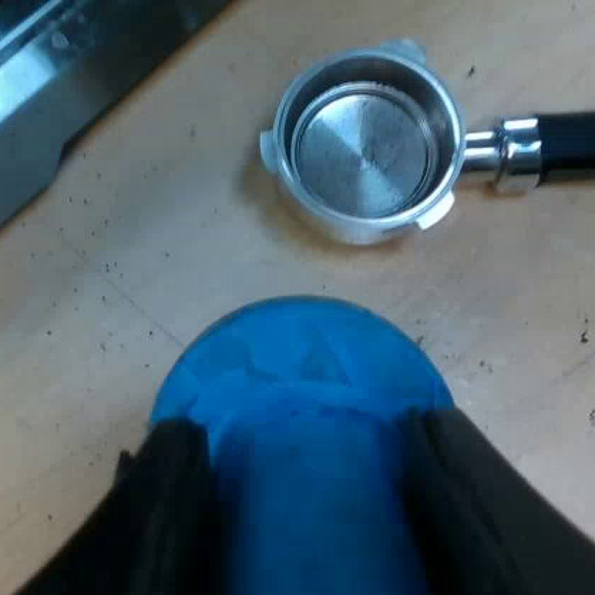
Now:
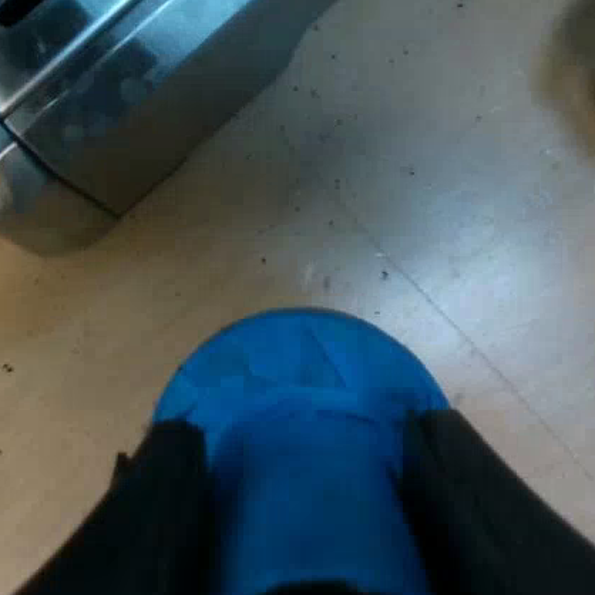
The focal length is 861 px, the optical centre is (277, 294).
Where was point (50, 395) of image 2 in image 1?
out of view
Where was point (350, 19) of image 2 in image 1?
[109, 147]
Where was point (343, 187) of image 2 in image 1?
[113, 270]
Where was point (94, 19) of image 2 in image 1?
out of view
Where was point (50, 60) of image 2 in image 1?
out of view
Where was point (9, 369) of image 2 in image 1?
out of view
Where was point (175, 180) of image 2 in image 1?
out of view
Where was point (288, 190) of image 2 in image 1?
[67, 276]
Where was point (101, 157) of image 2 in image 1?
out of view
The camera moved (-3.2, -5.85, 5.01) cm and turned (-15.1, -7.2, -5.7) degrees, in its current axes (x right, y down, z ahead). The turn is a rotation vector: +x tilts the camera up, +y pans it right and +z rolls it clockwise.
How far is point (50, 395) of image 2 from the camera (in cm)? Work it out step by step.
In image 1: out of view, so can't triangulate
Depth by eye ≈ 23.5 cm
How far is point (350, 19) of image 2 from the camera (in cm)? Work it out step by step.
In image 1: (109, 147)
Lens distortion: small
Without the rotation = (109, 147) rotated by (15.1, 7.2, 5.7) degrees = (238, -111)
Parallax in y = -111 − 19 = -130 px
Pixels from centre = -111 − 294 = -405 px
Depth = (focal length × move down − pixels from centre × move ahead) ÷ parallax = (861 × (-5.85) − (-405) × 5.01) ÷ (-130) = (-5036.85 − (-2029.05)) ÷ (-130) = -3007.8 ÷ (-130) = 23.1 cm
